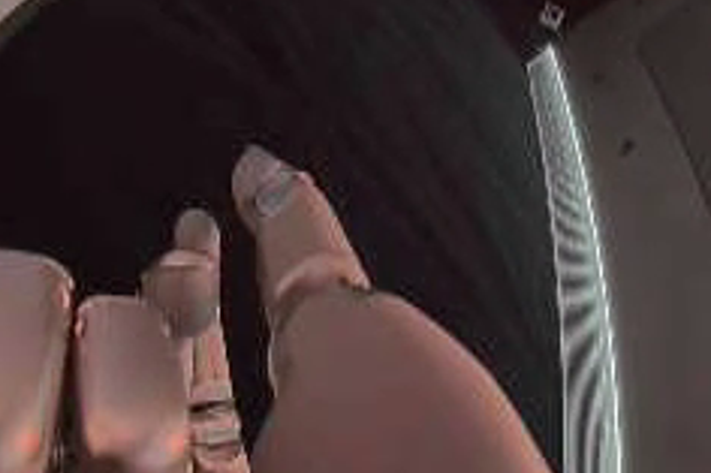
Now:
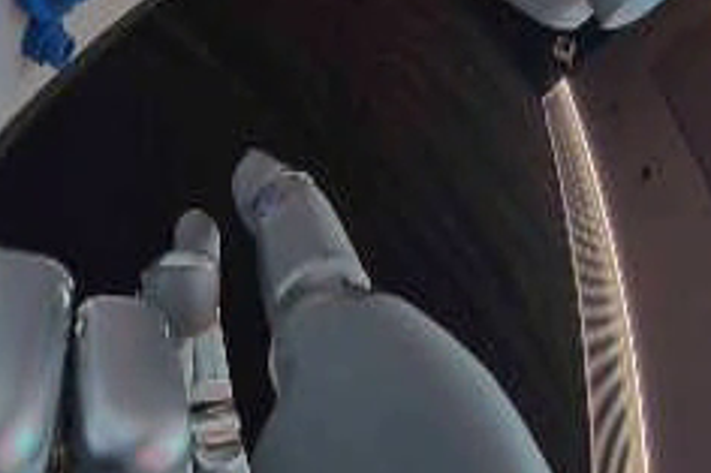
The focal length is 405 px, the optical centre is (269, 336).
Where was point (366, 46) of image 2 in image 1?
[349, 0]
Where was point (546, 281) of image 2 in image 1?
[524, 244]
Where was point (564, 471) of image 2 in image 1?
[537, 431]
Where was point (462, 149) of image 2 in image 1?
[444, 107]
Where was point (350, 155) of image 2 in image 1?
[330, 105]
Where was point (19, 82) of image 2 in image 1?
out of view
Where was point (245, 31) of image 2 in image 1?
out of view
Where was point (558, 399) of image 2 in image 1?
[533, 360]
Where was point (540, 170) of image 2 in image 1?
[522, 135]
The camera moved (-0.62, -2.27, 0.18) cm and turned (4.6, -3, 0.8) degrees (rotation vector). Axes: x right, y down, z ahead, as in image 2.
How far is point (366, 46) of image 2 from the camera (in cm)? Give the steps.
Match in image 1: (349, 0)
Lens distortion: too large to triangulate
Depth ≈ 118.1 cm
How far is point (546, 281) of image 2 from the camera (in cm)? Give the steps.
Match in image 1: (524, 244)
Lens distortion: too large to triangulate
Depth ≈ 138.1 cm
